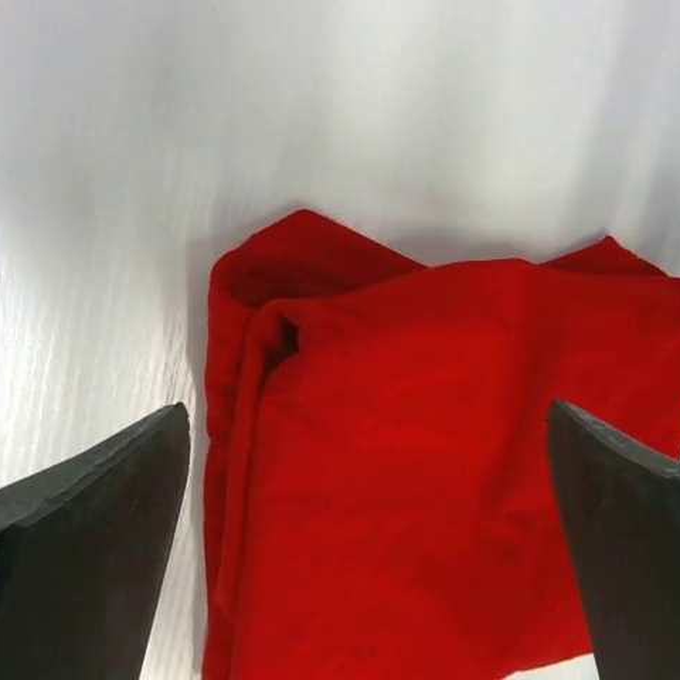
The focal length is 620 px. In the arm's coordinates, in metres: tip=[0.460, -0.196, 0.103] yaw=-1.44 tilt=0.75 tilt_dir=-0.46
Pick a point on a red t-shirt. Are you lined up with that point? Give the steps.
Red t-shirt: at (446, 454)
Going straight down, the gripper lands at: (275, 347)
Offset right in the image ≈ 0.072 m
Offset up in the image ≈ -0.057 m
Image right, in the arm's axes = (cos(yaw), sin(yaw)) = (cos(-1.44), sin(-1.44)) = (0.130, -0.991)
Image up, in the arm's axes = (-sin(yaw), cos(yaw)) = (0.991, 0.130)
Move = offset right * image right + offset up * image up = 0.072 * (0.130, -0.991) + (-0.057) * (0.991, 0.130) = (-0.047, -0.079) m
New position = tip + move = (0.460, -0.196) + (-0.047, -0.079) = (0.413, -0.275) m
Length of the move = sqrt((-0.047)^2 + (-0.079)^2) = 0.092 m
Lined up (within 0.02 m)? 0.092 >= 0.02, so no
